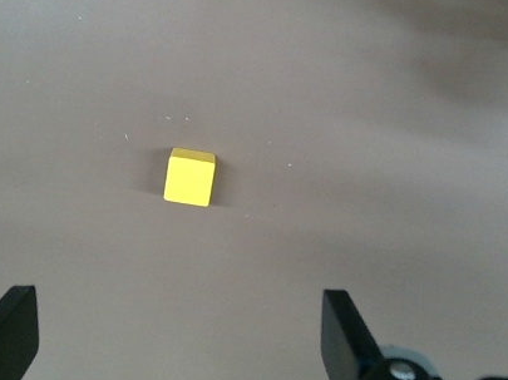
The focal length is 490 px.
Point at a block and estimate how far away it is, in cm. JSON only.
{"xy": [190, 176], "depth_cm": 52.4}
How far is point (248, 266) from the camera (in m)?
0.59
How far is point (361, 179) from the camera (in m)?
0.57
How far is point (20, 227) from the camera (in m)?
0.59
